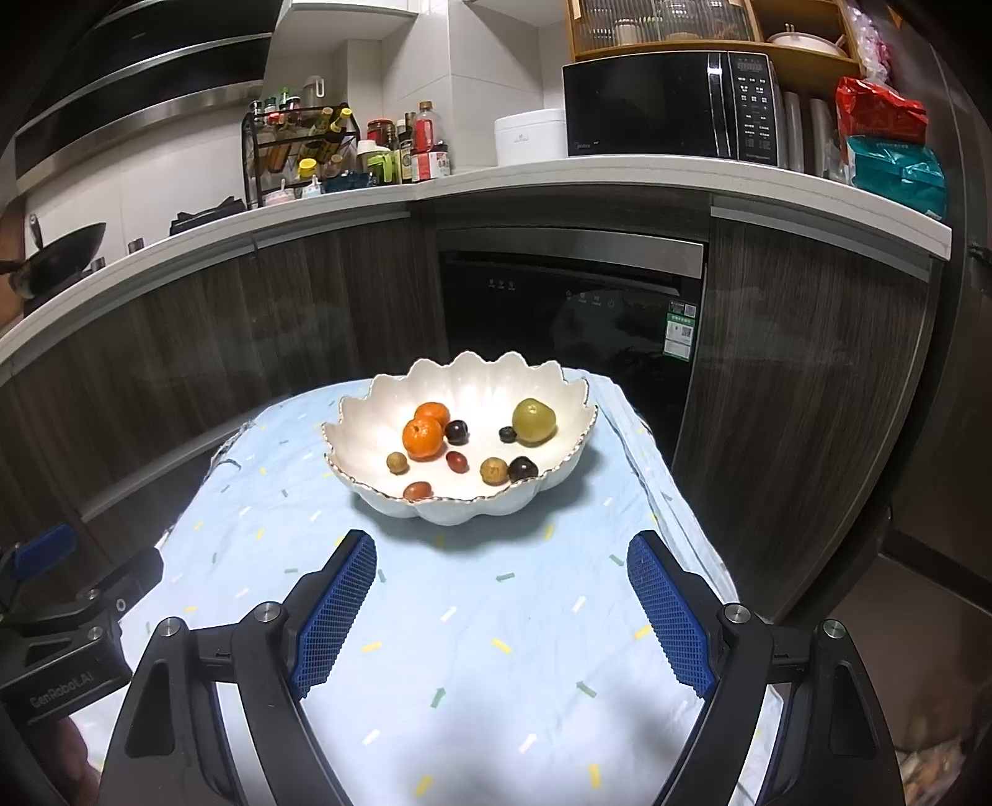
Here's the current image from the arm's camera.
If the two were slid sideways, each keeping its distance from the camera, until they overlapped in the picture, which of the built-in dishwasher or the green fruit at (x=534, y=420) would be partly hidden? The built-in dishwasher
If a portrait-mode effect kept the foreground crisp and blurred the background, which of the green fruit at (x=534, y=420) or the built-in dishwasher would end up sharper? The green fruit
